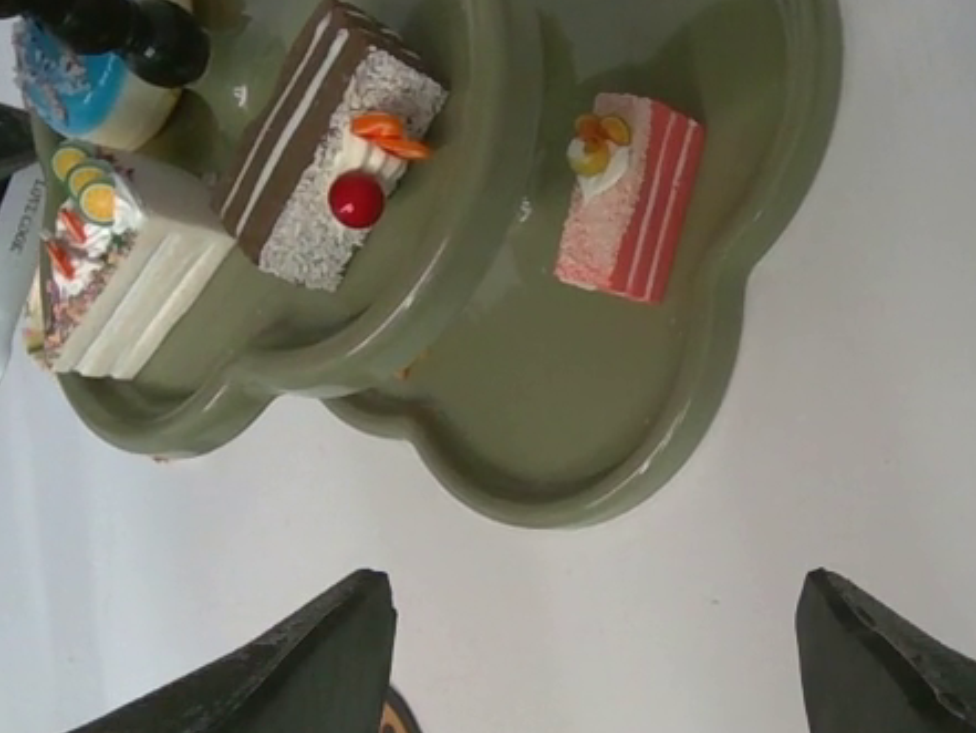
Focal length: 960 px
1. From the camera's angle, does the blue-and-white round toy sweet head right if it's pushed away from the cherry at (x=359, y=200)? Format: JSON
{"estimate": "no"}
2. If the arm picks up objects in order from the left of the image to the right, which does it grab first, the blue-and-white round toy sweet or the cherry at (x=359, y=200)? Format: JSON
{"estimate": "the blue-and-white round toy sweet"}
